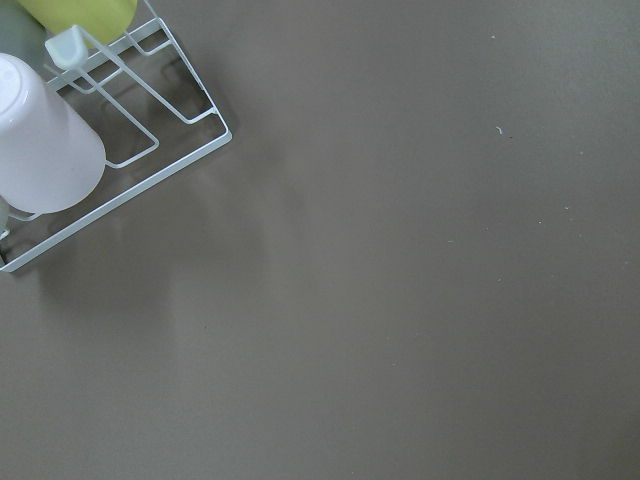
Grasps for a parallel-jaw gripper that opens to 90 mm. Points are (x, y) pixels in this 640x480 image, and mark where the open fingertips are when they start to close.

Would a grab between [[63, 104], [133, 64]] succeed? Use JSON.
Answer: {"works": true}

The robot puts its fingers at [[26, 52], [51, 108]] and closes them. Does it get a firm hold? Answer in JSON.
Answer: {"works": false, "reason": "misses"}

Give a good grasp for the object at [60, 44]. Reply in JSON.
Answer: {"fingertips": [[70, 90], [118, 48]]}

